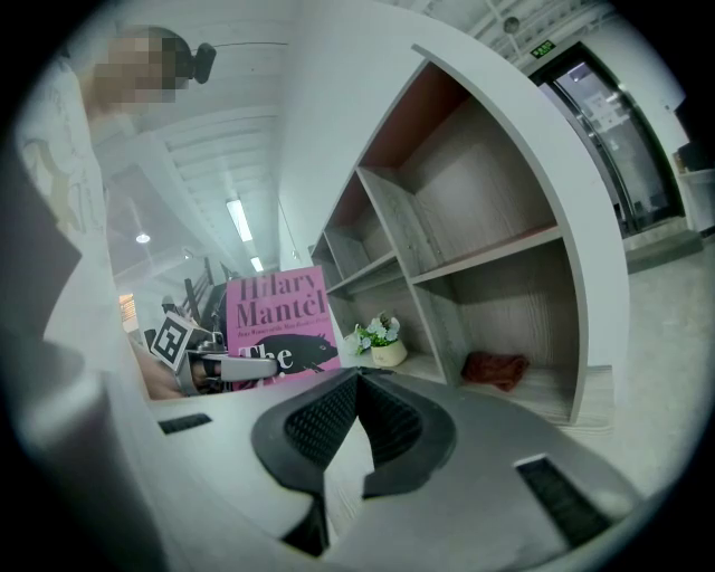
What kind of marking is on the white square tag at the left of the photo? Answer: It has a black and white blocky pattern, like a printed marker code.
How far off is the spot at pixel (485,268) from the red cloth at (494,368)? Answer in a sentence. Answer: Measured in 3D, the distance from the red cloth at (494,368) to the spot at pixel (485,268) is 216mm.
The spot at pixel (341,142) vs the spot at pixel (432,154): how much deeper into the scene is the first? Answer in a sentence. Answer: With the spot at pixel (432,154) set to zero depth, the spot at pixel (341,142) sits at 263mm.
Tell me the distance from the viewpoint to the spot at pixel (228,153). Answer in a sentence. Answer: In camera coordinates, the spot at pixel (228,153) has a depth of 1346mm.
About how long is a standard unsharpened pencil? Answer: About 19 cm (7.5 inches)
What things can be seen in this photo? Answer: There is a book, a shelving unit, a potted plant, a folded cloth, a glass door, a person and a gripper.
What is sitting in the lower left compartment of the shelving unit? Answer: It is a small potted plant with pale flowers and green leaves.
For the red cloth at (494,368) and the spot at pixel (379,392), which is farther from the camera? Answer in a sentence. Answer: When the red cloth at (494,368) and the spot at pixel (379,392) are compared by camera distance, the farther is the red cloth at (494,368).
